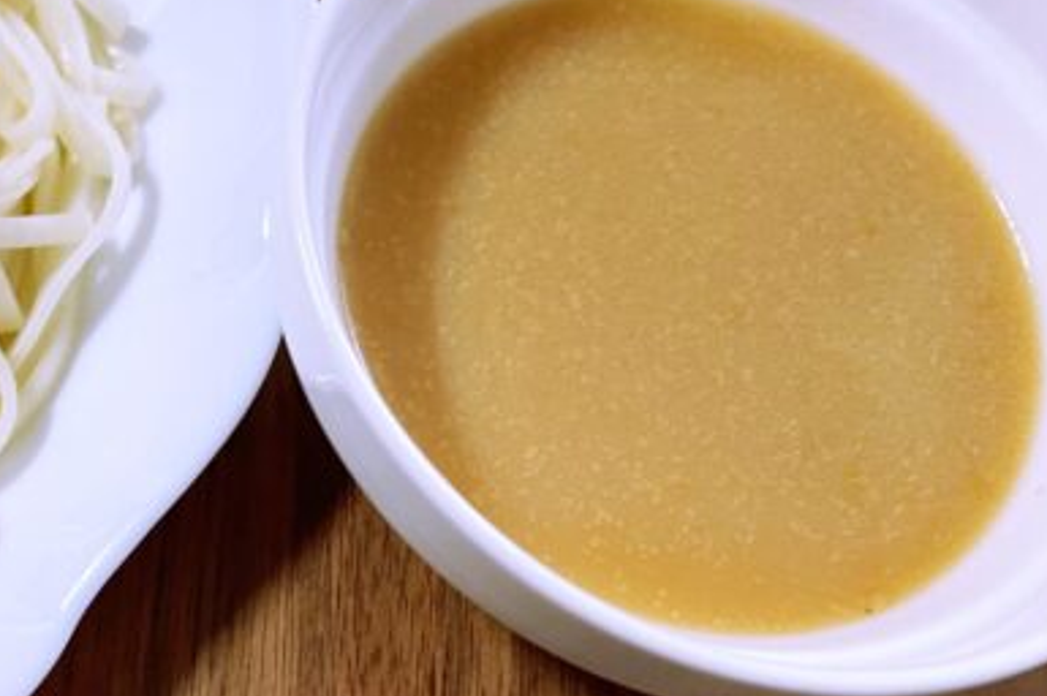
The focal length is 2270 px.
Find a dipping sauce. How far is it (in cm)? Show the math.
Pixel: (694, 305)
Endpoints: (390, 99), (993, 512)
Size in the image = √((993 − 390)² + (512 − 99)²) = 731 px
True size ≈ 9.7 cm
Distance = focal length × true size ÷ size in the image = 2270 × 9.7 ÷ 731 = 30.1 cm
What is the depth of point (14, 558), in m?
0.328
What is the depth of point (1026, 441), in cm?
29.4
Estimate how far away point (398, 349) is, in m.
0.296
